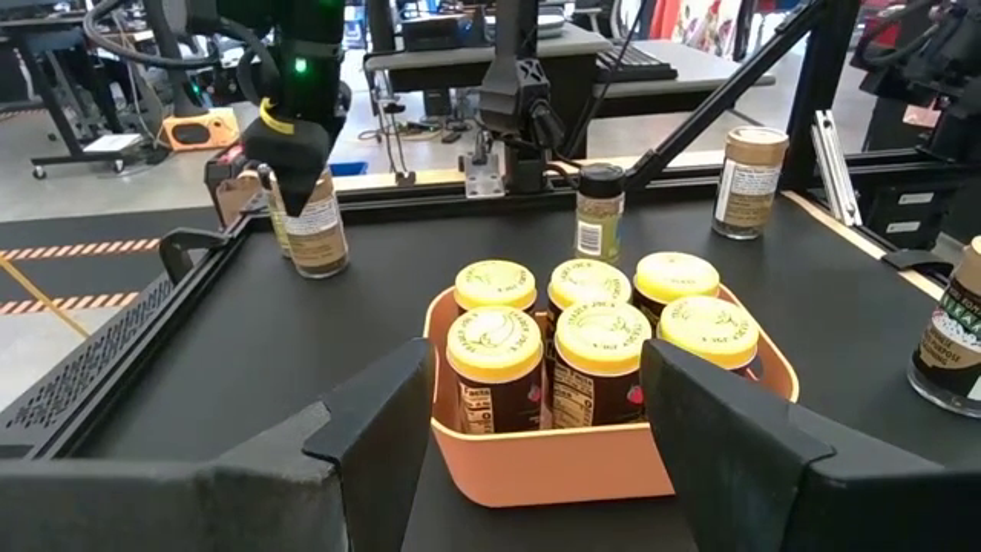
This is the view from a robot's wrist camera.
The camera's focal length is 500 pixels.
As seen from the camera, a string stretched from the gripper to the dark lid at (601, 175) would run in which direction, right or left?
right
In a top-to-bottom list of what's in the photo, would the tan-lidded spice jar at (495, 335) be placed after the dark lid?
yes
